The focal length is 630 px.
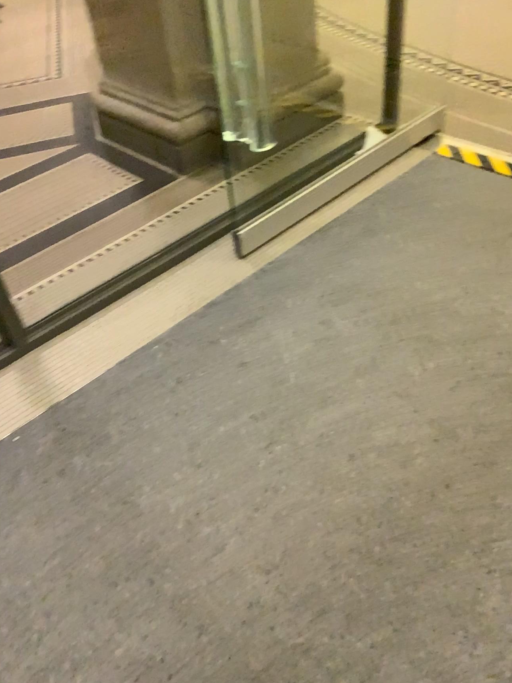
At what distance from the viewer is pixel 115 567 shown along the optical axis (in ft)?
4.82

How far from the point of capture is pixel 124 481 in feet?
5.40

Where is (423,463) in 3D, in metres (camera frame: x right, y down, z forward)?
(0.43, 0.31, 1.59)

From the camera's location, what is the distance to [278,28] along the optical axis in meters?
4.32

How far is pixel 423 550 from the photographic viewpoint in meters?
1.42

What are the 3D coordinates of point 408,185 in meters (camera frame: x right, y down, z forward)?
(0.65, -0.66, 2.63)

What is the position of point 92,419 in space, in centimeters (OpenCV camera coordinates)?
(-47, 23, 182)

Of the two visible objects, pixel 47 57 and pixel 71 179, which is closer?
pixel 71 179

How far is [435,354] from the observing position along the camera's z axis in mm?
1878

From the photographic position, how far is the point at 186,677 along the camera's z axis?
1.27 m

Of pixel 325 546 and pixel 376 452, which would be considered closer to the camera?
pixel 325 546

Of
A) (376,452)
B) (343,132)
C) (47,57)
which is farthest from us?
(47,57)

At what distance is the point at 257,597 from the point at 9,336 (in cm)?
121

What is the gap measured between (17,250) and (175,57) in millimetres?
1073

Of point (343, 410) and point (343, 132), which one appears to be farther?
point (343, 132)

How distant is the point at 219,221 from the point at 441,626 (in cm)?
175

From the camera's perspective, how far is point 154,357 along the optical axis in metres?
1.99

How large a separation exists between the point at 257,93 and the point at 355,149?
527 mm

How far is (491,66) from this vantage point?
3.52m

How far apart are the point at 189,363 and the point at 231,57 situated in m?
1.39

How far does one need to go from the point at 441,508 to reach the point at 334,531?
0.26 metres

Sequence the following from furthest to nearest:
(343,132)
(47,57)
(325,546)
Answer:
(47,57) > (343,132) > (325,546)

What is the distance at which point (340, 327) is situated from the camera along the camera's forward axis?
2010 millimetres
